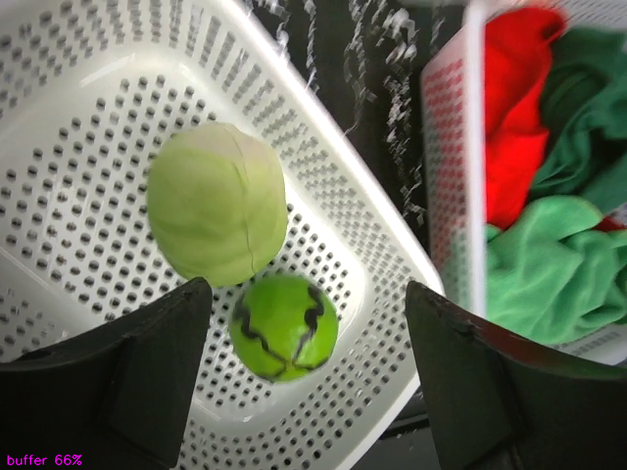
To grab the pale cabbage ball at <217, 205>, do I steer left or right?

left

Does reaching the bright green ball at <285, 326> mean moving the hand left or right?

left

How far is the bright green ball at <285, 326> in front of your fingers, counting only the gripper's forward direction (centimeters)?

4.5

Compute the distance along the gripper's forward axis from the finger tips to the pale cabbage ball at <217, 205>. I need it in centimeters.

7.5

